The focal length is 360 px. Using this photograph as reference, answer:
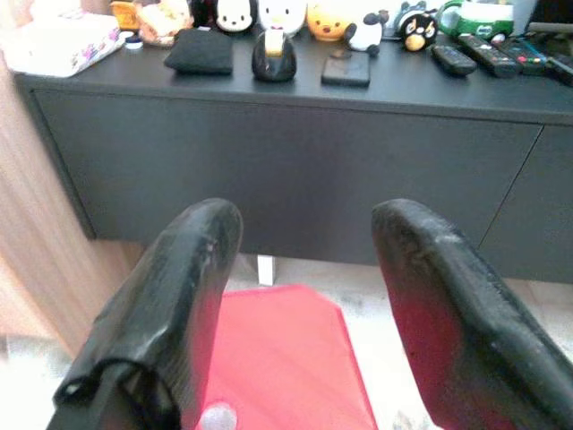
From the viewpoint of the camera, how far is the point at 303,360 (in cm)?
34.0

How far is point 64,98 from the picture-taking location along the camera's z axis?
1.892 feet

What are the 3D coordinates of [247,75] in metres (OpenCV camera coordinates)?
(-0.061, -0.216, 0.600)

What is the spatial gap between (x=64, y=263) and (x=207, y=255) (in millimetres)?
778

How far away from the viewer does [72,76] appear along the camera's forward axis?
1.872 ft

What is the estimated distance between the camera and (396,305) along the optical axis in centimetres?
8.6

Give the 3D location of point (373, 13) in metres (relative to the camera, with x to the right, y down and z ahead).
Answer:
(0.172, -0.372, 0.700)

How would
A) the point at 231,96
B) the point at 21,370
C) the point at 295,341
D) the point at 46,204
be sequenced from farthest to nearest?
the point at 21,370 > the point at 46,204 > the point at 231,96 > the point at 295,341

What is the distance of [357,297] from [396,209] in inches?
36.27

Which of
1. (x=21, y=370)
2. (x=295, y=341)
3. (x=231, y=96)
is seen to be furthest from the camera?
(x=21, y=370)

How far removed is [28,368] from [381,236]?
97.3 cm

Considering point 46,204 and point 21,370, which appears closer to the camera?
point 46,204

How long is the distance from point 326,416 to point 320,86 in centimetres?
45.2

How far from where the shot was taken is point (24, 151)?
605 mm

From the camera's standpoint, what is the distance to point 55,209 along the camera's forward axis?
0.683 meters

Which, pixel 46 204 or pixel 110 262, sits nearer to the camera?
pixel 46 204

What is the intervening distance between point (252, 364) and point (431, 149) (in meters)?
0.417

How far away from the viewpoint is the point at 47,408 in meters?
0.728

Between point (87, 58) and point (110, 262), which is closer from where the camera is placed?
point (87, 58)

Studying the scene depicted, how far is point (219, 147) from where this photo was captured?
603mm

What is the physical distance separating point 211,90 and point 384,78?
0.937 ft

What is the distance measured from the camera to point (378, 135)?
0.560 m

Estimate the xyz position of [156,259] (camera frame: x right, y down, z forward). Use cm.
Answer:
(-2.3, 0.9, 6.5)
